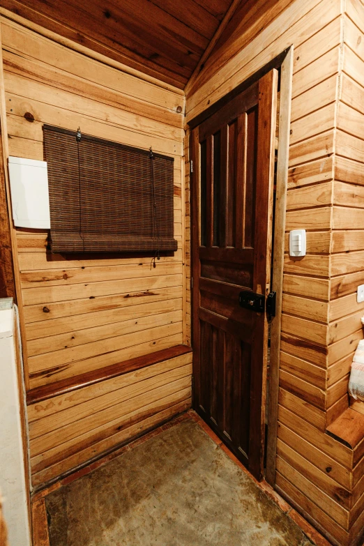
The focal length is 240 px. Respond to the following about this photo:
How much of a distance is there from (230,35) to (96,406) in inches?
107

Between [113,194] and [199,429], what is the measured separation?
6.69ft

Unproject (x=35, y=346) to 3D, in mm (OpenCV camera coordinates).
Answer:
(-977, 492, 1589)

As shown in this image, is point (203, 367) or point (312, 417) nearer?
point (312, 417)

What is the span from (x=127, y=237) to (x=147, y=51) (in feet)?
4.44

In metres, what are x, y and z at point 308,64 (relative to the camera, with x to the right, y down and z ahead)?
(0.62, -1.02, 1.17)

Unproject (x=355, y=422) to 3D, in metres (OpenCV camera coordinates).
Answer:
(0.91, 0.79, 1.26)

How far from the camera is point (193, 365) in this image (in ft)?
7.26

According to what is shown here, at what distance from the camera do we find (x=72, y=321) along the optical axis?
1.71 meters

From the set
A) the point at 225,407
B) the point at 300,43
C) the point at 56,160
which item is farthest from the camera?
the point at 225,407

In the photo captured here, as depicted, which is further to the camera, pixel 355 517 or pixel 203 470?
pixel 203 470

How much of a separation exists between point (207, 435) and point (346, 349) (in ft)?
4.37

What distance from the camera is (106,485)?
5.12 ft

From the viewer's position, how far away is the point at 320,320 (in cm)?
121

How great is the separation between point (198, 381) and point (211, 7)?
2.78 metres

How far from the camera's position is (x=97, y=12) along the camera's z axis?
4.85 feet

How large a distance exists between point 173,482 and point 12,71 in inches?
108

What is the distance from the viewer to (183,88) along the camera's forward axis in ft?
6.73

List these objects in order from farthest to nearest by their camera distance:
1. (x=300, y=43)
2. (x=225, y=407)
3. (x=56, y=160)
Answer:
1. (x=225, y=407)
2. (x=56, y=160)
3. (x=300, y=43)

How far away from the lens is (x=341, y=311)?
1232 mm

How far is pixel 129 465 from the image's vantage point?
5.58 ft

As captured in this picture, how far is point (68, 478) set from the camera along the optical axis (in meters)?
1.62
